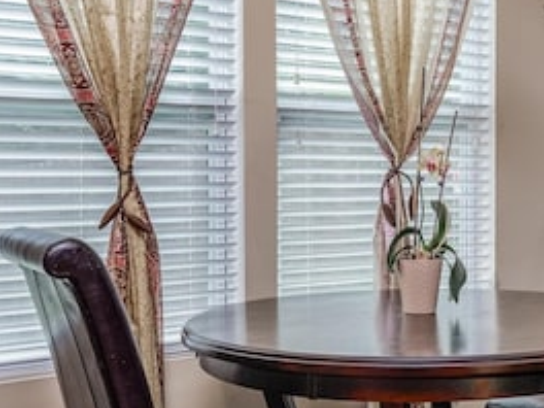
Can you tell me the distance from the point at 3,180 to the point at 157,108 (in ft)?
1.57

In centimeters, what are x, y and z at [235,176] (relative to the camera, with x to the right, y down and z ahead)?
(-11, -9, 292)

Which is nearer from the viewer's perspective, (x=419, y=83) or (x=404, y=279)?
(x=404, y=279)

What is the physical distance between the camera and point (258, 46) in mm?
2915

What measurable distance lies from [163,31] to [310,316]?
0.95 m

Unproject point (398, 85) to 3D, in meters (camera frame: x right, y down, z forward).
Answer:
(0.42, -0.39, 3.06)

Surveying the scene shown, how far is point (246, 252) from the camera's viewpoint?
2.92 metres

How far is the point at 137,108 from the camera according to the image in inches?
105

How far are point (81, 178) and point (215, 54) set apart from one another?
552mm

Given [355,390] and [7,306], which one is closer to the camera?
[355,390]

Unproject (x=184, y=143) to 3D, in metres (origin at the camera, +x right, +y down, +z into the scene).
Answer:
(-0.25, -0.18, 2.86)

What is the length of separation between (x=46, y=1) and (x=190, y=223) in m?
0.75

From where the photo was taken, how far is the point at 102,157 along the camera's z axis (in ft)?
8.92

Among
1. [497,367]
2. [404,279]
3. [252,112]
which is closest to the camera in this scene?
[497,367]

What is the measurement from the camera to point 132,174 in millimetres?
2719

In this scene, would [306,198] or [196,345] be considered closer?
[196,345]

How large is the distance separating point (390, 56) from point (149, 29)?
0.81 metres

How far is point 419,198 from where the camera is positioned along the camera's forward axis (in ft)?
10.2

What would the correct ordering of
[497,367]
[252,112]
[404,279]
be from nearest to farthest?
[497,367], [404,279], [252,112]

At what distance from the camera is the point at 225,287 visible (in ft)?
9.67

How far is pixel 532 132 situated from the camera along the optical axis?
350cm

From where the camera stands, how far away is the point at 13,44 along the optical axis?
263cm

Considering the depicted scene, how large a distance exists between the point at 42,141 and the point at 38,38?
28 centimetres
